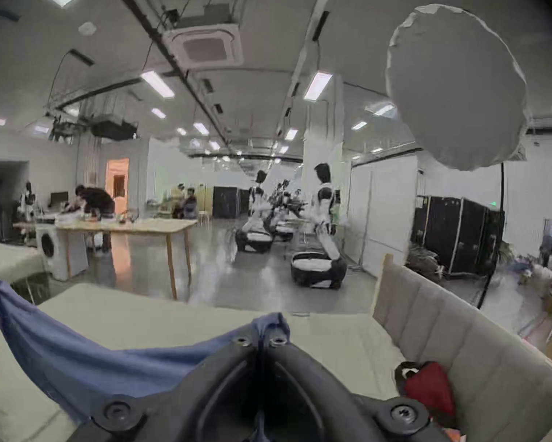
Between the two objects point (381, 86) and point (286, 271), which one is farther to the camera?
point (381, 86)

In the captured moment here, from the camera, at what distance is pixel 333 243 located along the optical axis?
2.541 metres

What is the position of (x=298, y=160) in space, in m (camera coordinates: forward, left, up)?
(7.932, -0.889, 2.369)

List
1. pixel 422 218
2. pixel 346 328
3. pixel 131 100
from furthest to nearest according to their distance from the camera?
pixel 131 100, pixel 422 218, pixel 346 328

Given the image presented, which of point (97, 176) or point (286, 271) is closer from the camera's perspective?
point (286, 271)

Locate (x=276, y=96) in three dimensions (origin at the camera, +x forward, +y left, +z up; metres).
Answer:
(6.647, -0.061, 4.513)

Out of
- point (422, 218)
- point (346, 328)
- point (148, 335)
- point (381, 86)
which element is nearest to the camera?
point (148, 335)

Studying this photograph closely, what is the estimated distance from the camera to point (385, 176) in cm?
274.3

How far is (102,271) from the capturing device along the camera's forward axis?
2255 millimetres

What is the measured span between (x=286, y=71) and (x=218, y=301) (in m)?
6.451

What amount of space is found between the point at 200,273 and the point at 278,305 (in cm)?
132.3

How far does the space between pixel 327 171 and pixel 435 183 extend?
258.90 inches

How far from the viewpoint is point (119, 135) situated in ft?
17.538

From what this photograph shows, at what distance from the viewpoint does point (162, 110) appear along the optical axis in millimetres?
6442

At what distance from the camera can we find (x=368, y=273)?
119.18 inches

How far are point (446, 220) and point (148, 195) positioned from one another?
8.218 metres

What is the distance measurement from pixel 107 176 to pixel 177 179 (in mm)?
2825

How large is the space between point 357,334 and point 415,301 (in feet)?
1.110

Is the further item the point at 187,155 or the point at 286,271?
the point at 187,155

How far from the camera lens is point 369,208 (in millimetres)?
3126

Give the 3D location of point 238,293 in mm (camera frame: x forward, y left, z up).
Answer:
(2234, 424, -820)

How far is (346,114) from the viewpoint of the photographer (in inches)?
263.64

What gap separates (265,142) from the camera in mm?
8224
